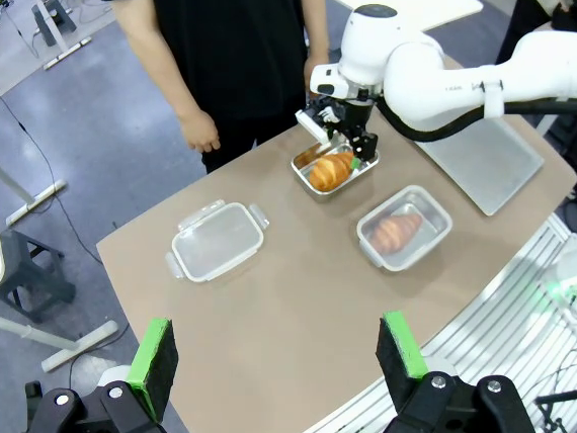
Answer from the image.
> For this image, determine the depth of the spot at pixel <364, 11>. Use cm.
It's about 52.7 cm away.
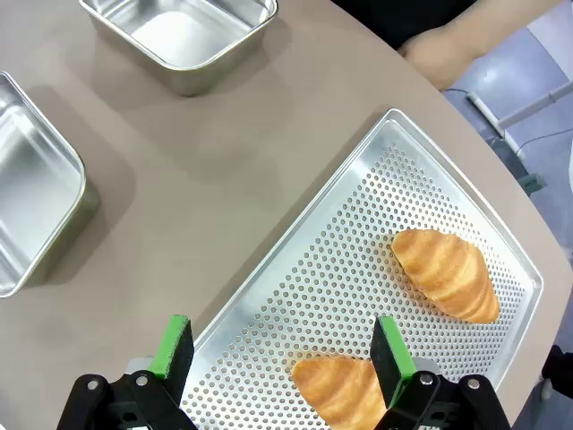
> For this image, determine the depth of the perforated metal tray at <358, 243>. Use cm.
It's about 28.2 cm away.
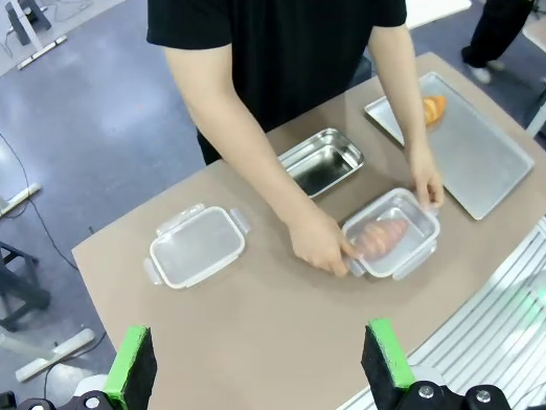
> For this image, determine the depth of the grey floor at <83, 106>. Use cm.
It's about 229.7 cm away.
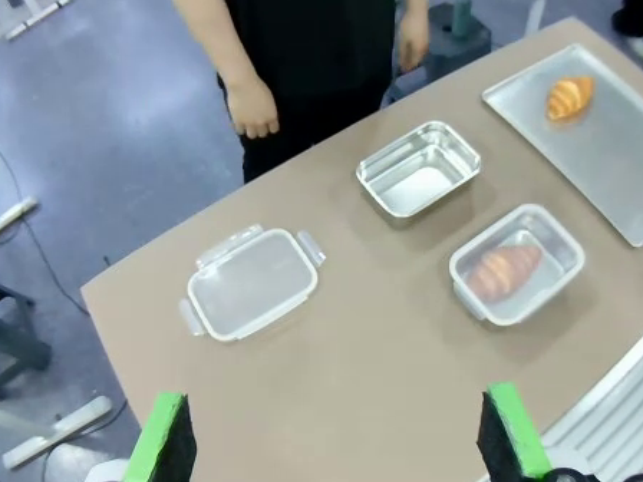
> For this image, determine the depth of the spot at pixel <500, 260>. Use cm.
It's about 76.9 cm away.
